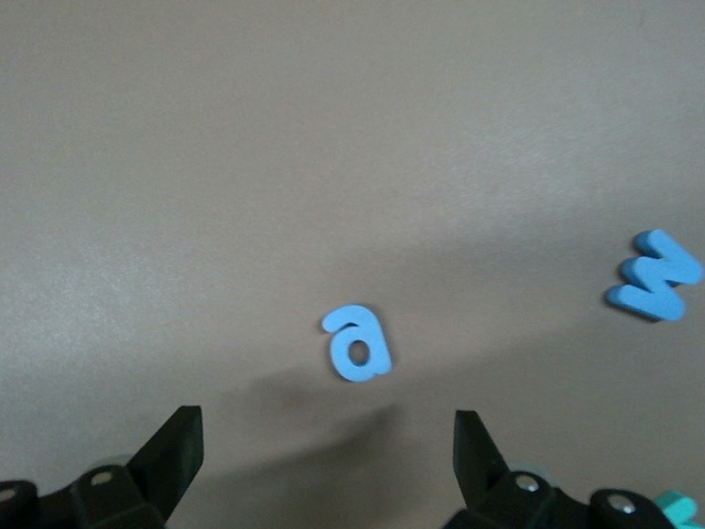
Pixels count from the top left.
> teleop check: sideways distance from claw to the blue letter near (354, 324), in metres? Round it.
Right: 0.01 m
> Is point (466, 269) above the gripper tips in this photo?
Yes
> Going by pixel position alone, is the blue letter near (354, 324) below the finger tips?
No
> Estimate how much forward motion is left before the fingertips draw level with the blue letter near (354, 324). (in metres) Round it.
0.03 m
